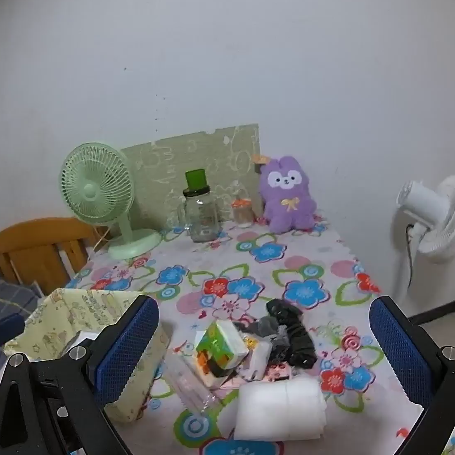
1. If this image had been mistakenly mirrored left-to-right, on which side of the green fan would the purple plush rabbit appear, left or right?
left
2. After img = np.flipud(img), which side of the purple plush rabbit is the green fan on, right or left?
left
